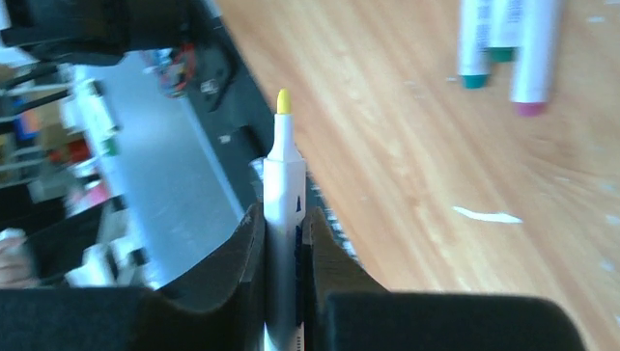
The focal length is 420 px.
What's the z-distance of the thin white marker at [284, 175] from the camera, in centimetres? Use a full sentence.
In this image, the depth of the thin white marker at [284, 175] is roughly 13.6 centimetres.
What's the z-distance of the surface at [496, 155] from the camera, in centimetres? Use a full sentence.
In this image, the depth of the surface at [496, 155] is roughly 20.6 centimetres.
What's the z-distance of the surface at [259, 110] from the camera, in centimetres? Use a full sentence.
In this image, the depth of the surface at [259, 110] is roughly 35.7 centimetres.
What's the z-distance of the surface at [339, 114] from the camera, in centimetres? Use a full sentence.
In this image, the depth of the surface at [339, 114] is roughly 28.3 centimetres.
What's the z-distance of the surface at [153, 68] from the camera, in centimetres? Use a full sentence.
In this image, the depth of the surface at [153, 68] is roughly 48.5 centimetres.
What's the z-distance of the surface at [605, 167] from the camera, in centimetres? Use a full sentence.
In this image, the depth of the surface at [605, 167] is roughly 17.1 centimetres.
